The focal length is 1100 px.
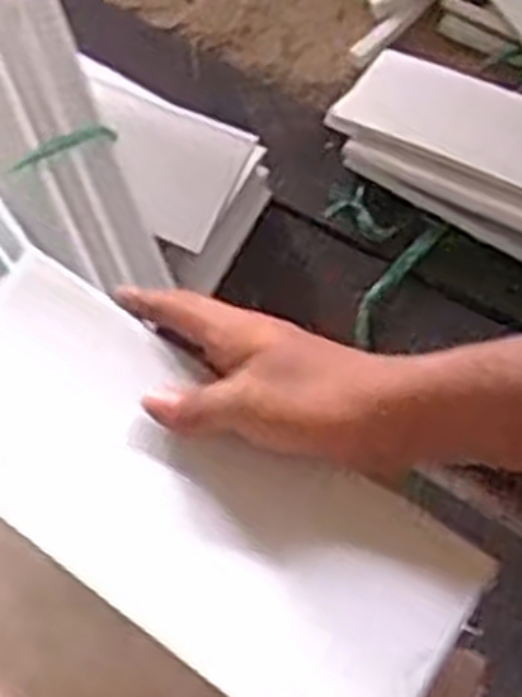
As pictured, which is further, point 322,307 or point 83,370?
point 322,307

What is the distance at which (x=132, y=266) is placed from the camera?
0.802 m

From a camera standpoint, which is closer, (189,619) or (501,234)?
(189,619)

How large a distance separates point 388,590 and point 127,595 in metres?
0.121

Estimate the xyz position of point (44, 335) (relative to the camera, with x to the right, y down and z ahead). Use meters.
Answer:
(-0.113, -0.007, 0.574)

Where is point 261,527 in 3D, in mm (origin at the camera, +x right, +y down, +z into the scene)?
(0, 82, 535)

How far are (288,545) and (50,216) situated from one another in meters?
0.353

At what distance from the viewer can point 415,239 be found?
34.17 inches

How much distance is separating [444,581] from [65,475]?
18.7 cm

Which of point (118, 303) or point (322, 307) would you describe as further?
point (322, 307)

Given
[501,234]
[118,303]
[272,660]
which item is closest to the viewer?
[272,660]

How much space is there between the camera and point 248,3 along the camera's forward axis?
991 mm

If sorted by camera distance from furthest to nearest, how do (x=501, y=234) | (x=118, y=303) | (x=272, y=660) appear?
(x=501, y=234), (x=118, y=303), (x=272, y=660)

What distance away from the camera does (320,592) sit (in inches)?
20.57

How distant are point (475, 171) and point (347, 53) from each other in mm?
191

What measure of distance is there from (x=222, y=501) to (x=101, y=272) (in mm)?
297

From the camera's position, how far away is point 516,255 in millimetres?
848

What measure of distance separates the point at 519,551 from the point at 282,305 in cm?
27.0

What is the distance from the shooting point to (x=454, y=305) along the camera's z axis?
0.849 meters

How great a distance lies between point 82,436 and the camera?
558 millimetres

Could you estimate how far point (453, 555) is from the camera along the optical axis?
51.8 centimetres

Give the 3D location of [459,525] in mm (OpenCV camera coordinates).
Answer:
(128, 112, 743)

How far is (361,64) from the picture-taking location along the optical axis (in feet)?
3.143
